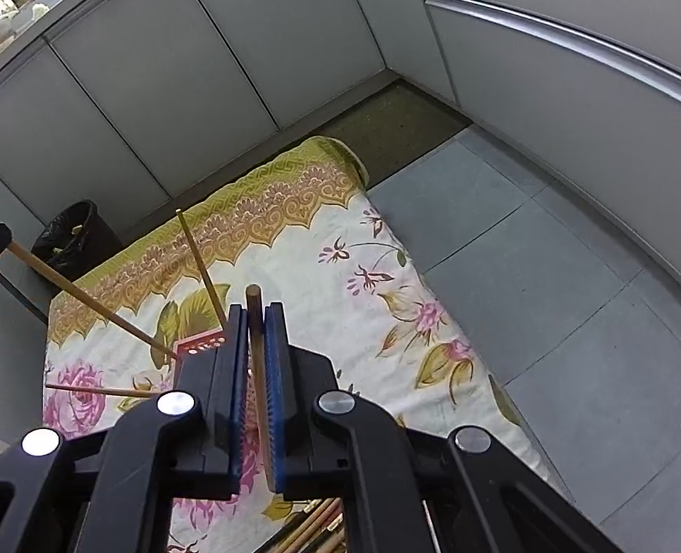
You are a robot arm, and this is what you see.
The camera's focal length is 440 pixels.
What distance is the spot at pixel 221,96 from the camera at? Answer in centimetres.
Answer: Approximately 112.5 cm.
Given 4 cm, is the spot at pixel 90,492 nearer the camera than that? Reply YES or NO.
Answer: NO.
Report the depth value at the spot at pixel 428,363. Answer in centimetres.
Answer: Approximately 42.1 cm.
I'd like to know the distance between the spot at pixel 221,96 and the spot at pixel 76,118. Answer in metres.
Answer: Approximately 0.426 m.
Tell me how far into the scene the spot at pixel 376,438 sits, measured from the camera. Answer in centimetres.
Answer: Approximately 7.3 cm.
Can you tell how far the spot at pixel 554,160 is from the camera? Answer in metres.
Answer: Approximately 0.759 m.
